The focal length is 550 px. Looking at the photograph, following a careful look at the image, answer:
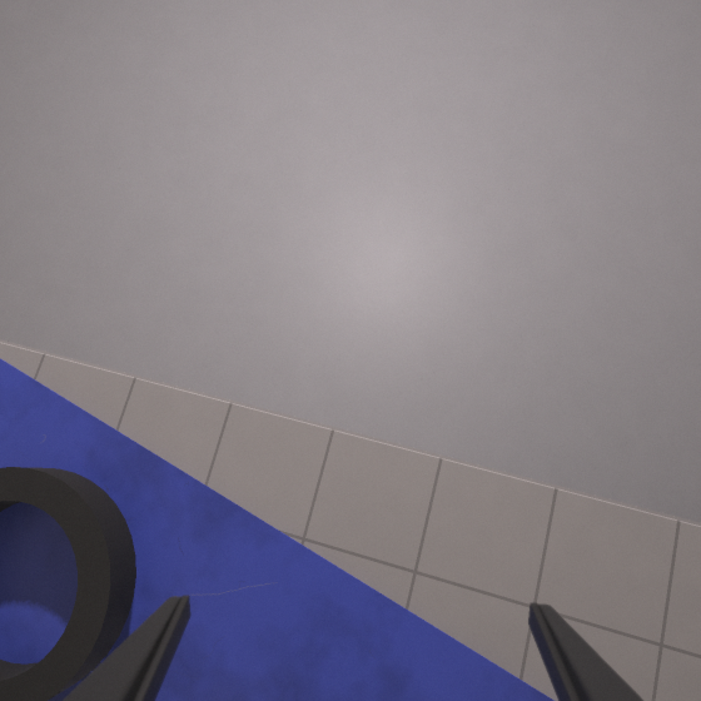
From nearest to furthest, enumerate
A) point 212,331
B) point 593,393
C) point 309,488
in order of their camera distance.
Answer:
point 309,488
point 593,393
point 212,331

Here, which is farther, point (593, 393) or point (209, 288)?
point (209, 288)

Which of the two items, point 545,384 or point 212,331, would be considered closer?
point 545,384

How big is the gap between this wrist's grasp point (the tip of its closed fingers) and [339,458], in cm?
15.7

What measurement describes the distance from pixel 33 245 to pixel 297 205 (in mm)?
642

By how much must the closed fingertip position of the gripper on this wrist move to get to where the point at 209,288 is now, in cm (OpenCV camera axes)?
(-32.0, -19.3, 113.6)

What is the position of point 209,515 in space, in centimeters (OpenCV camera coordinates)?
(-6.9, 8.0, 27.0)

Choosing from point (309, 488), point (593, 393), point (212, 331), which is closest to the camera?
point (309, 488)

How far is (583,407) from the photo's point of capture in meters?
1.110

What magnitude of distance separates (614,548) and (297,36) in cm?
144.7

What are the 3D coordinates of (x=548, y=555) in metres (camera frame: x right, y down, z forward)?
(0.090, 0.093, 0.251)

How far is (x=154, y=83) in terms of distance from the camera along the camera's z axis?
138.9 centimetres

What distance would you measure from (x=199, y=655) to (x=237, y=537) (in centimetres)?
5.4

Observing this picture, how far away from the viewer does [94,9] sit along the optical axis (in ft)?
4.794

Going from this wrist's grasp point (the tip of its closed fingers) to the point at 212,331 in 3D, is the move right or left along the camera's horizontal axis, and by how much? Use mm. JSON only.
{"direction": "left", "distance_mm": 308}

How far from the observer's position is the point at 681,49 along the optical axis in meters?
1.265

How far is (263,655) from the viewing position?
25.3 centimetres

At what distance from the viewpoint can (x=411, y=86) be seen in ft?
4.309

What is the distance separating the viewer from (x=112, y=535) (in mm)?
255

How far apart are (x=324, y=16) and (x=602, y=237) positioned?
2.850 ft

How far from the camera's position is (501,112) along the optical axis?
4.183 ft

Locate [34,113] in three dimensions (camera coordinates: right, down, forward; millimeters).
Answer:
(-803, -603, 1406)

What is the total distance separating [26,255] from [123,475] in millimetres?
1260

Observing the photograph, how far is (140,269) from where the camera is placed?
1.277m

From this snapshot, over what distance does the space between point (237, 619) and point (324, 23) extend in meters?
1.464
